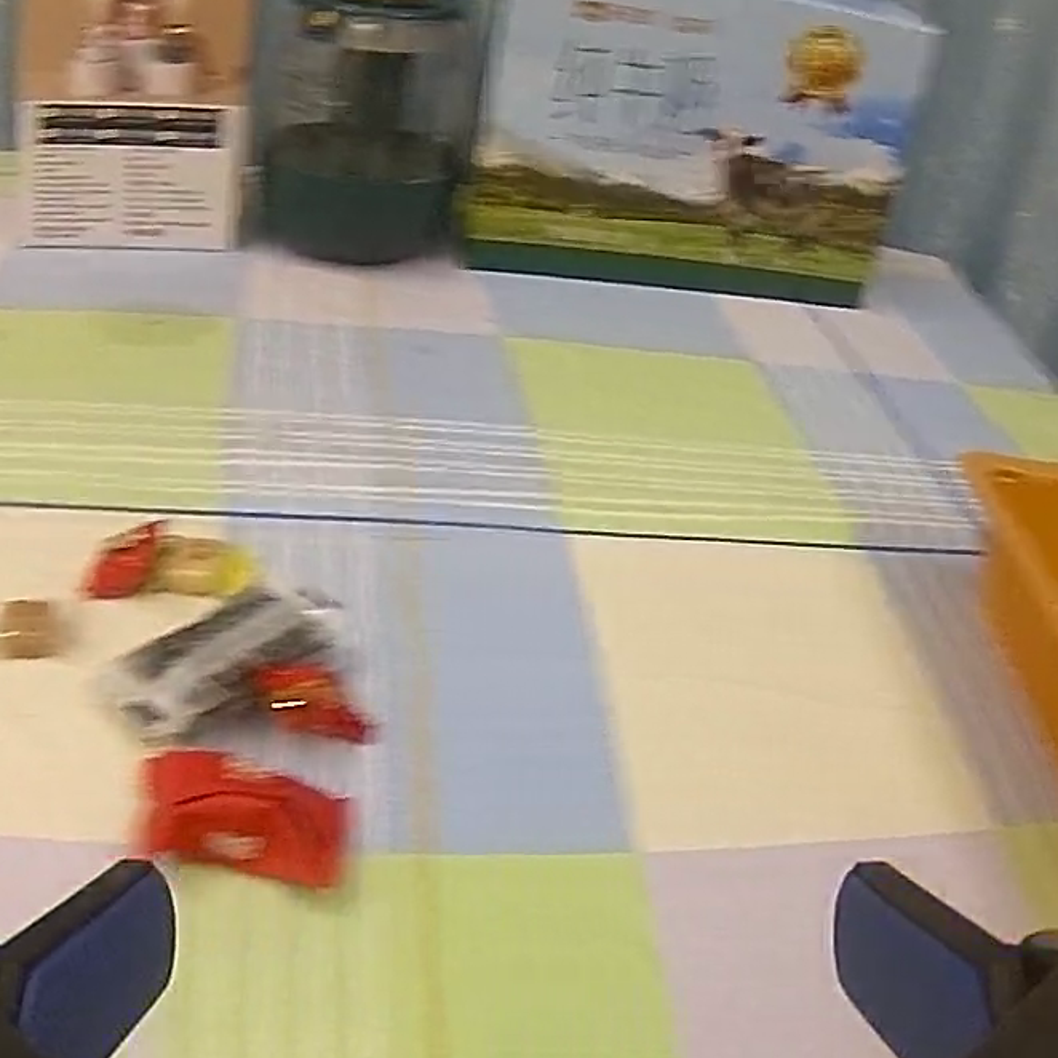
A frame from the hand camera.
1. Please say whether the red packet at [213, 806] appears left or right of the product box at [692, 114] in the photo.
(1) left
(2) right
(1) left
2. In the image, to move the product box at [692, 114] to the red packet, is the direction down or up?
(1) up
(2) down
(2) down
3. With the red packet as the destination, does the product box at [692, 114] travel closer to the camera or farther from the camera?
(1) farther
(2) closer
(2) closer
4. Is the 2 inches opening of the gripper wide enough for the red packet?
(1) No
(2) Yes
(2) Yes
